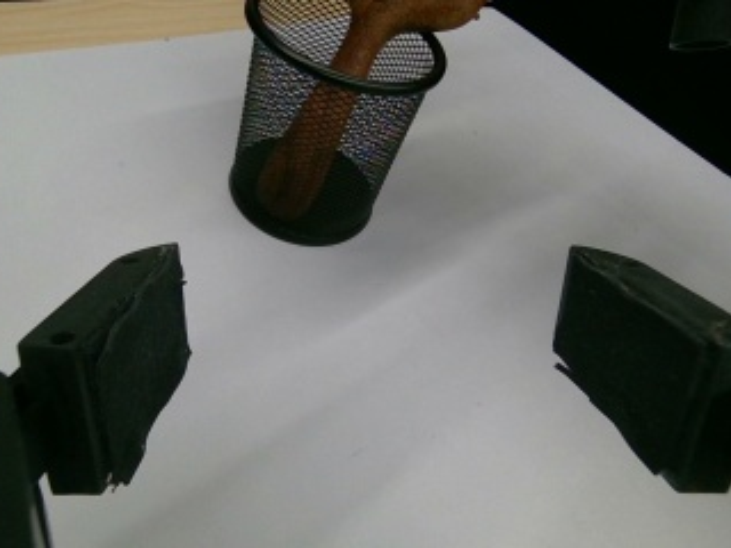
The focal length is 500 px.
distance between the spot at pixel [448, 206] and the cup located at [336, 160]: 4.7 in
farther from camera (the spot at pixel [553, 428] vs the spot at pixel [74, 343]): the spot at pixel [553, 428]
depth at the spot at pixel [569, 90]: 19.6 in
